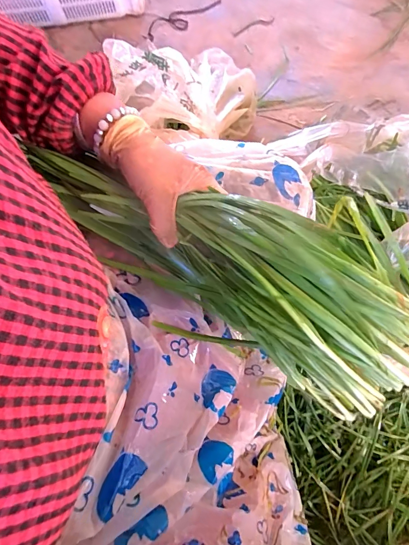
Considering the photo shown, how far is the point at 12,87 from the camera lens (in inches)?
12.98

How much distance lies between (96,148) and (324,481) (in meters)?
0.663

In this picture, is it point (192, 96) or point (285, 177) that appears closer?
point (285, 177)

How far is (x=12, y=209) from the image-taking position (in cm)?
21.3

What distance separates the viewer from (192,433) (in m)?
0.352

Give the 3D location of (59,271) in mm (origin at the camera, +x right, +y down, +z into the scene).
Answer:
(-88, 0, 225)

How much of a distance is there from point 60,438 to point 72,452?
0.059 ft

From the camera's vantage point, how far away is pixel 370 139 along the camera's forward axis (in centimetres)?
62.5

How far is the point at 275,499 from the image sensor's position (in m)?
0.403

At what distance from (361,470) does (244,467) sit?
1.100ft

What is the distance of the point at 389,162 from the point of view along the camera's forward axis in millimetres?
571

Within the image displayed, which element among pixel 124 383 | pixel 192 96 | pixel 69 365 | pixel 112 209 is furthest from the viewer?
pixel 192 96

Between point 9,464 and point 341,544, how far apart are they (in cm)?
71.3

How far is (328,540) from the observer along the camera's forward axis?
0.623 m

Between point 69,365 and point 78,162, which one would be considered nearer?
point 69,365

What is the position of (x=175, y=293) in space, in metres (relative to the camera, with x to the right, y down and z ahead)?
(-0.030, 0.025, 0.383)

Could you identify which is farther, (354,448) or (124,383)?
(354,448)

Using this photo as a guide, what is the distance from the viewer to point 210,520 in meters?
0.331

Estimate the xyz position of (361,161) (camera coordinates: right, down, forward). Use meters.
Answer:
(0.282, -0.196, 0.604)

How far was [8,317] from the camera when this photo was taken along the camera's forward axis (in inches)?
7.11

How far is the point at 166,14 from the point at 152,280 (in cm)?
139.6

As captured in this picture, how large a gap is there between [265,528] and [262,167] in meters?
0.434

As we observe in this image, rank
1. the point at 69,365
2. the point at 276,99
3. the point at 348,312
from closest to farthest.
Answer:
the point at 69,365 → the point at 348,312 → the point at 276,99
